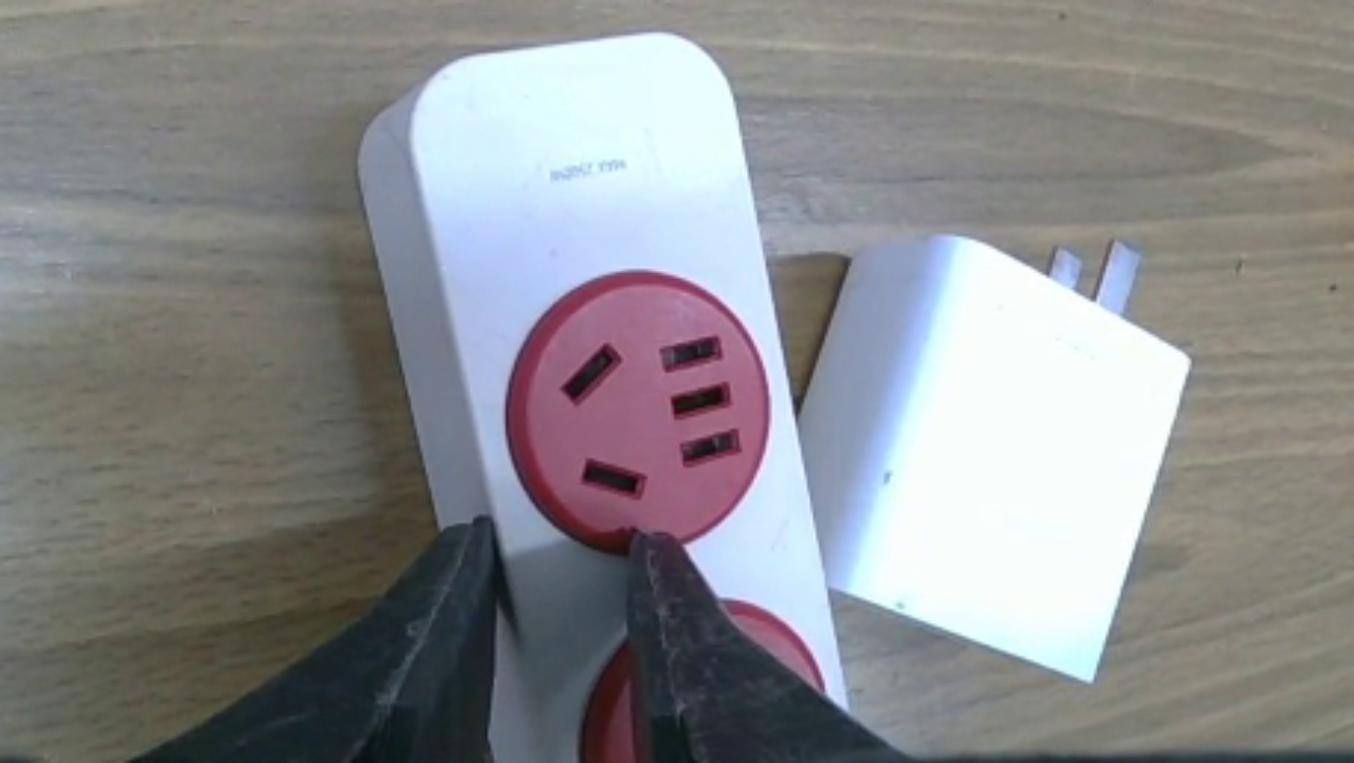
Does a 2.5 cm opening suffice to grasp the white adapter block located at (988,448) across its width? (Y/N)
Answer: N
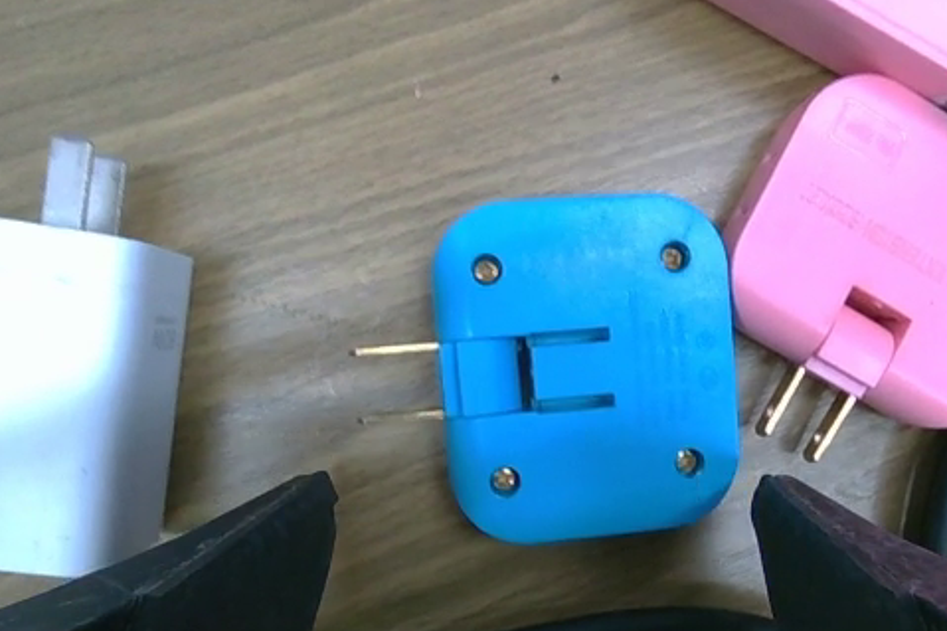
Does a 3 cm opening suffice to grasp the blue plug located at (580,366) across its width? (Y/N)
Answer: N
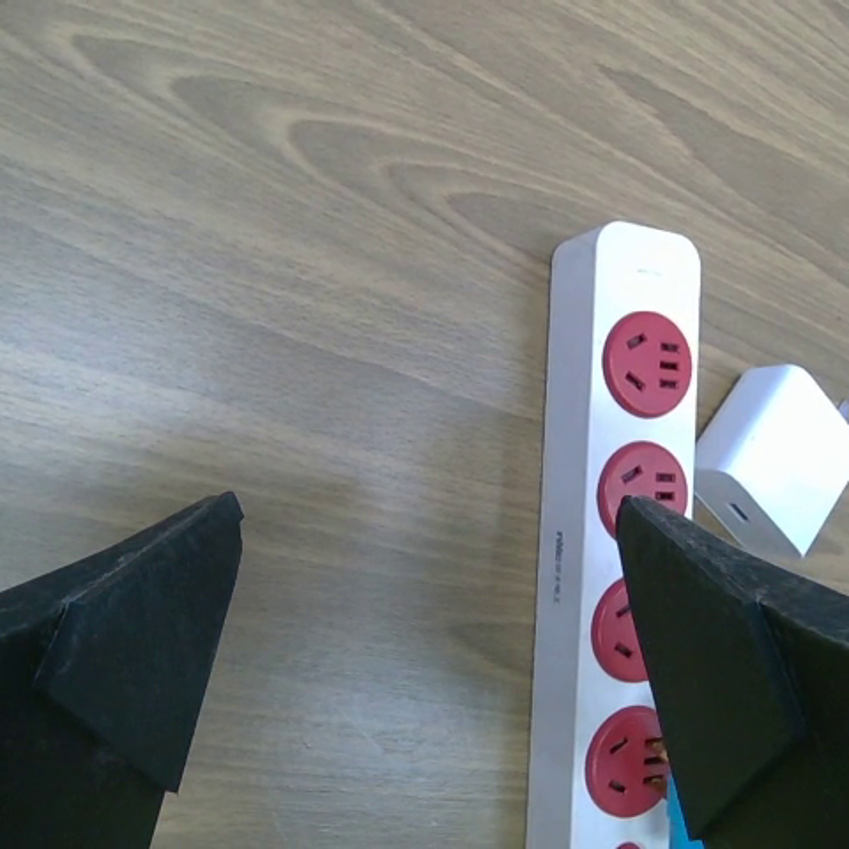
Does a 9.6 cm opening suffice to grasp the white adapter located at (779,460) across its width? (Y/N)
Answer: Y
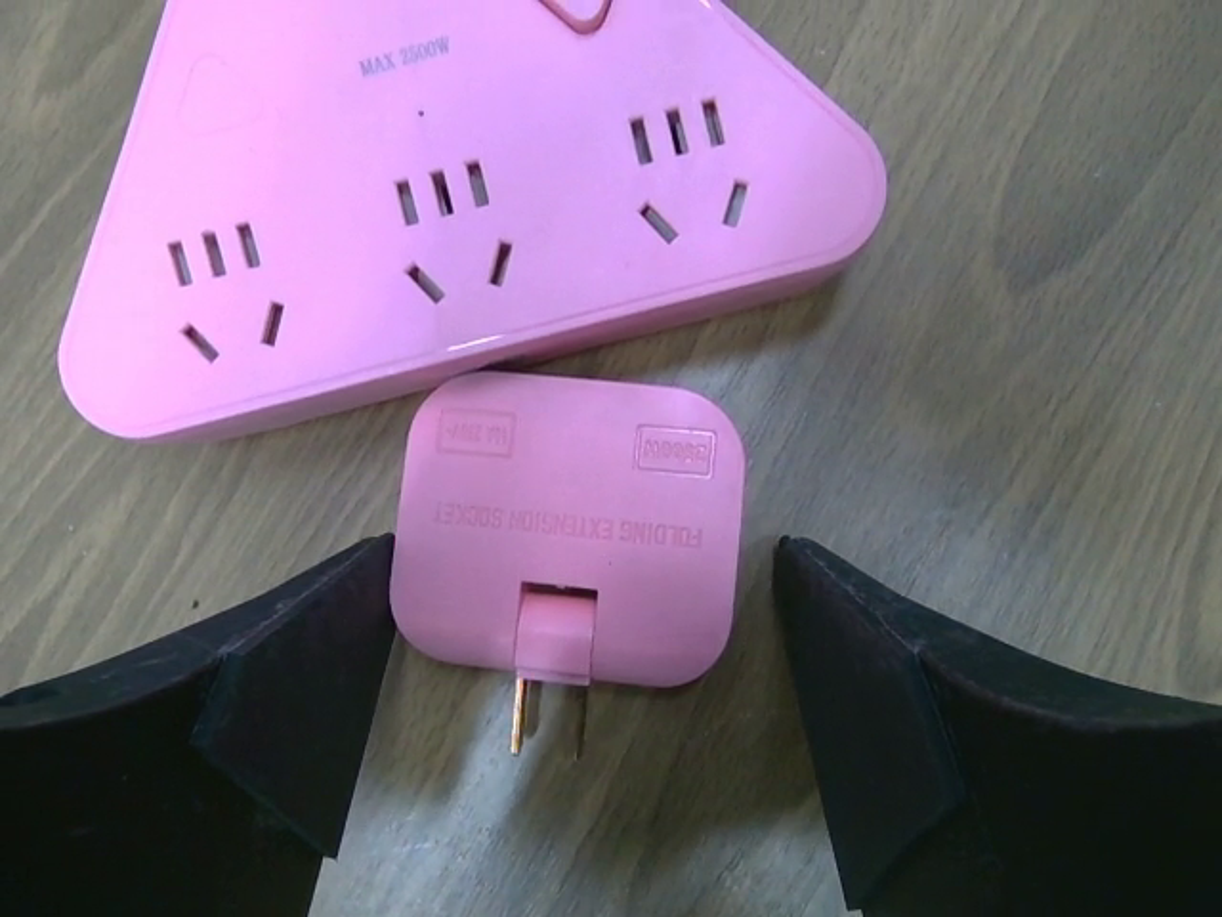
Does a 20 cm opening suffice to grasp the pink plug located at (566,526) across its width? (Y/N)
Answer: Y
